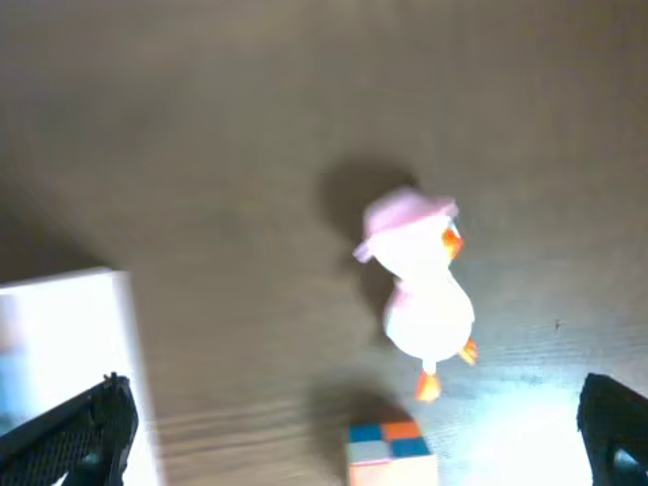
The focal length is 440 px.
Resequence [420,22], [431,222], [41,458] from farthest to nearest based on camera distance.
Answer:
[420,22] → [431,222] → [41,458]

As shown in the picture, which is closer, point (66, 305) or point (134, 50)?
point (66, 305)

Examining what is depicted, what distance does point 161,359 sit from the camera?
1.021 feet

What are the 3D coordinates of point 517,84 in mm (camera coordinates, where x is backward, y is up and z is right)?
(-307, 114, 140)

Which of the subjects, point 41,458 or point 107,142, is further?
point 107,142

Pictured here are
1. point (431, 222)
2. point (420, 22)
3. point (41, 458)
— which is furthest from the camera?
point (420, 22)

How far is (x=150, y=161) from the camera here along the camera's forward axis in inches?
12.18

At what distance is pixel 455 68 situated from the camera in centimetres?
30.7

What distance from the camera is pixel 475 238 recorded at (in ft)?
1.013

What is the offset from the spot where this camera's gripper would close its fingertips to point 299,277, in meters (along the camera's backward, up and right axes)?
(-0.215, 0.010, -0.022)

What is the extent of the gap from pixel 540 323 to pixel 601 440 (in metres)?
0.248

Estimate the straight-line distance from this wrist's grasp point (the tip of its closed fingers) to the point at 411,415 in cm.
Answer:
24.1

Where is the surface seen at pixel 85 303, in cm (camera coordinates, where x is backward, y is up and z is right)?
(-28.0, -3.8, -14.8)

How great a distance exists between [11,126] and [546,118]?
1.232ft

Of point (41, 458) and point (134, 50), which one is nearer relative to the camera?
point (41, 458)

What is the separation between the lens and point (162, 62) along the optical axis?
30.8 centimetres

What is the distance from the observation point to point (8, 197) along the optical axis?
31.0cm

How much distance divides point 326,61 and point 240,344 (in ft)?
0.683

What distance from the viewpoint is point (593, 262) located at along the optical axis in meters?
0.308

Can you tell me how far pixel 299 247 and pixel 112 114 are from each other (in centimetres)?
15.9

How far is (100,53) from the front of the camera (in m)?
0.308

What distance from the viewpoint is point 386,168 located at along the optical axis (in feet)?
1.012

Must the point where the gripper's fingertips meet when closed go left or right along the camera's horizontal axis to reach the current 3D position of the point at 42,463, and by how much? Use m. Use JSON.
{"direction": "left", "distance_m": 0.049}

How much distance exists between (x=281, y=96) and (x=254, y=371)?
19.4 cm

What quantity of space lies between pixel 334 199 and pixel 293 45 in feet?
0.367

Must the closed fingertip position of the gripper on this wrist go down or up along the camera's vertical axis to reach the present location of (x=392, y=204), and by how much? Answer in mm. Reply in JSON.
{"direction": "up", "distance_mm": 59}

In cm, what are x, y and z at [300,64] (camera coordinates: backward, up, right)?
(-30.8, 12.6, -1.6)
